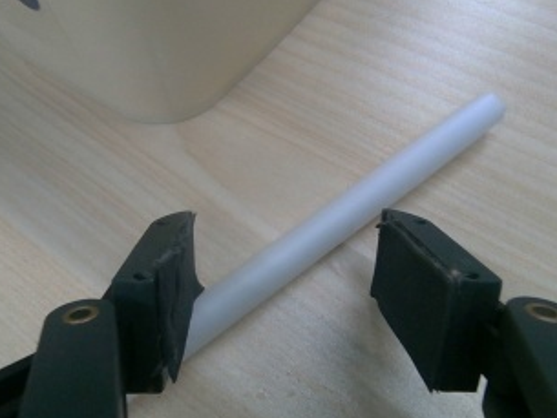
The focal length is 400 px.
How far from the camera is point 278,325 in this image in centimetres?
10.9

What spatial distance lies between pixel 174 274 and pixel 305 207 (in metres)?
0.06

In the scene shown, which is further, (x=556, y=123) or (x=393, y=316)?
(x=556, y=123)

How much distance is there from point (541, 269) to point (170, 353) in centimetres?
10.8

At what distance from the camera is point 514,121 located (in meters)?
0.14

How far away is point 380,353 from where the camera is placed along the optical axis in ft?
0.35

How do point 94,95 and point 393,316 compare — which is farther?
point 94,95

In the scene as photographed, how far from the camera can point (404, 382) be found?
104mm

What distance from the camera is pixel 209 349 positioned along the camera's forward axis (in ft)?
0.35

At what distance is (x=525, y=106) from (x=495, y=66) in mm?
21

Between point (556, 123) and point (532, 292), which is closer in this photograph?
point (532, 292)

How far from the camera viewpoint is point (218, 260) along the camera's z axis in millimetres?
117

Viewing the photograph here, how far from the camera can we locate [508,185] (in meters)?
0.13

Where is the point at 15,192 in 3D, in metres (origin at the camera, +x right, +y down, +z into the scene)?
(-0.087, -0.005, 0.125)

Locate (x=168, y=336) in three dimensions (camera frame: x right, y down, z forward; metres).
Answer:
(-0.020, 0.024, 0.072)

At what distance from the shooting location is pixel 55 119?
0.14m

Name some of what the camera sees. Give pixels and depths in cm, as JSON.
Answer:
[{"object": "tube", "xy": [357, 212], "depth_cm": 12.1}]

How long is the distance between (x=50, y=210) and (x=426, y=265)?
0.11 meters
